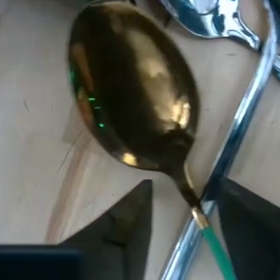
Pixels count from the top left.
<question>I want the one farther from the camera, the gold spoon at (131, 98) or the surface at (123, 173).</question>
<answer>surface at (123, 173)</answer>
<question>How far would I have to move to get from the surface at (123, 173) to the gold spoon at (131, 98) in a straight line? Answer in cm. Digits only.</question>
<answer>3.5</answer>
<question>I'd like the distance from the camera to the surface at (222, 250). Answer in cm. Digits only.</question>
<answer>11.4</answer>
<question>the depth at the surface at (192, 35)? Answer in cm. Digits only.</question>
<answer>10.1</answer>
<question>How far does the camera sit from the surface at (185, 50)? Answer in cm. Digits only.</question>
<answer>10.2</answer>
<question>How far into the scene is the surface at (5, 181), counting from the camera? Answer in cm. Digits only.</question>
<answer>10.7</answer>
